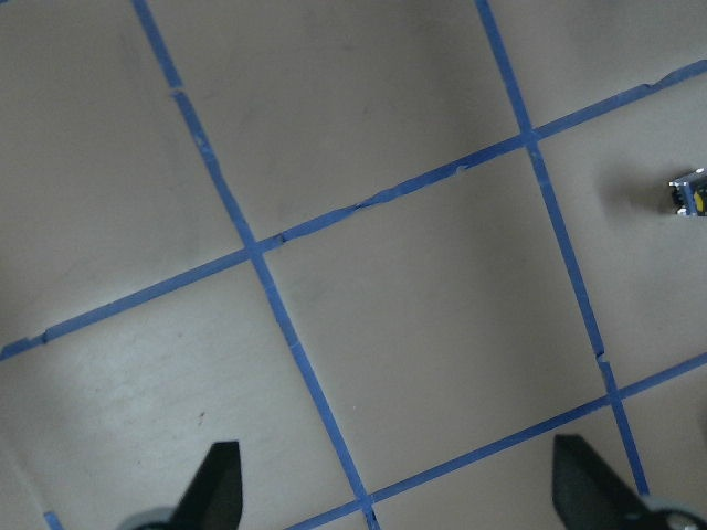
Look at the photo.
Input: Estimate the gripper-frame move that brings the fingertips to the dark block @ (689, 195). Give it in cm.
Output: right 25.5cm, up 8.5cm, forward 26.2cm
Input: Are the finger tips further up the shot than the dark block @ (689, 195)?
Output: no
